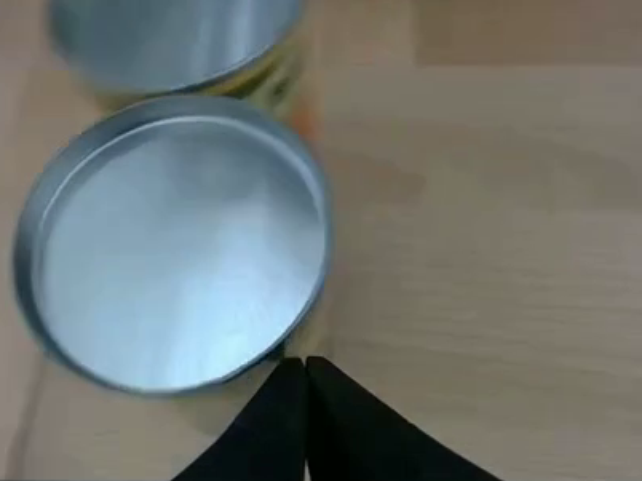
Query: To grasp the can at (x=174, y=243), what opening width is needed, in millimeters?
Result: Approximately 75 mm
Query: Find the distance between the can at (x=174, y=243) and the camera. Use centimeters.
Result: Approximately 12.1 cm
